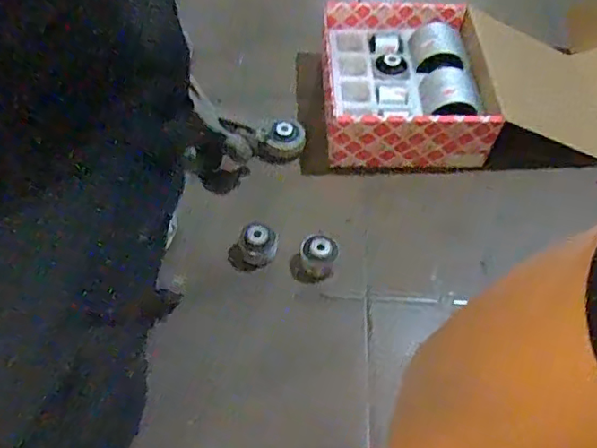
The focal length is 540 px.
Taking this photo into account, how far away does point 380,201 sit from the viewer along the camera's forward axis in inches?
31.30

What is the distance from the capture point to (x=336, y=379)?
0.611m

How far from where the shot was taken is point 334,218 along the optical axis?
2.631 ft

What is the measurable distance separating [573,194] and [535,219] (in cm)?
6.0

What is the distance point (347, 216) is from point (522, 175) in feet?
0.817

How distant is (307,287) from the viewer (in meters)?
0.645

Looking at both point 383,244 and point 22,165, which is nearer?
point 22,165

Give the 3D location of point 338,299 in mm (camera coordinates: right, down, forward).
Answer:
(46, 88, 633)

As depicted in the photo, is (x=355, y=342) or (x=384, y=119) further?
(x=384, y=119)

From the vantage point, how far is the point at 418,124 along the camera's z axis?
2.302 ft

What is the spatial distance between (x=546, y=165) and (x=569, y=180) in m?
0.040

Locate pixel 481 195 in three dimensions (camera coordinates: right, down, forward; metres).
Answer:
(0.263, -0.040, 0.780)

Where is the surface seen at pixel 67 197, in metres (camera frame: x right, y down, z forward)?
(-0.265, -0.030, 0.624)

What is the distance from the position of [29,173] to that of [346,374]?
1.372ft

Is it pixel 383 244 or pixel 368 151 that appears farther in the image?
pixel 383 244

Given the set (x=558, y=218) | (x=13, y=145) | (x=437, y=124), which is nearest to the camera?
(x=13, y=145)

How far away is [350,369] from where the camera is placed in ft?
2.005

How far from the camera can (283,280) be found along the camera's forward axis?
0.654 m

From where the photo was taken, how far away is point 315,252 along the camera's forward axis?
646 millimetres

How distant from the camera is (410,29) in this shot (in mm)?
836

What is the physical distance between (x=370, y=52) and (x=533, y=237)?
369mm

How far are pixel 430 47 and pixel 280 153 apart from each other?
28.0cm

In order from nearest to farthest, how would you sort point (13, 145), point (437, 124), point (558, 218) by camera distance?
point (13, 145), point (437, 124), point (558, 218)
